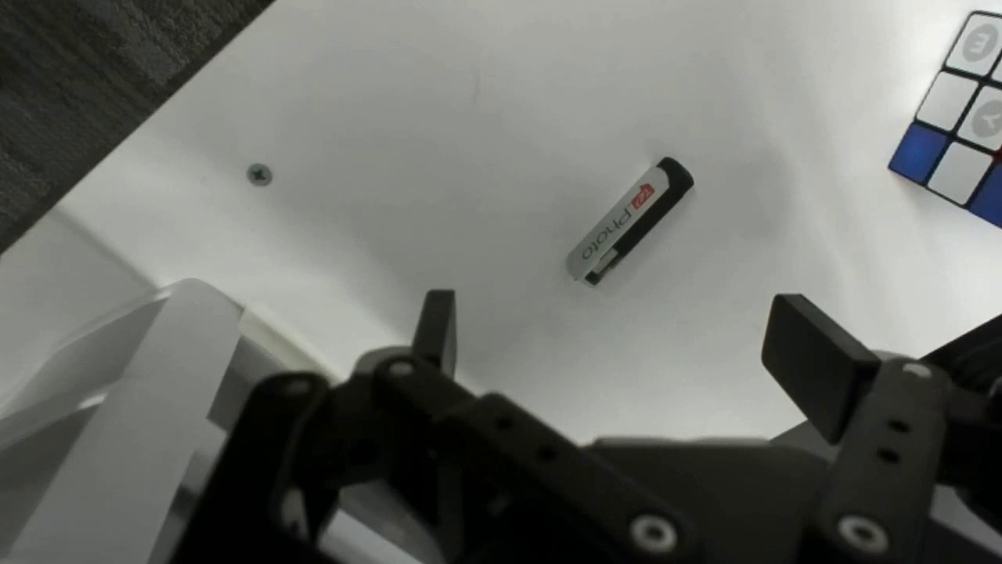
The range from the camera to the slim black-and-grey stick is 21.2 centimetres.
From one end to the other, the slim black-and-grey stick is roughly 5.7 centimetres.
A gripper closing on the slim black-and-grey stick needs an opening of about 1.6 centimetres.
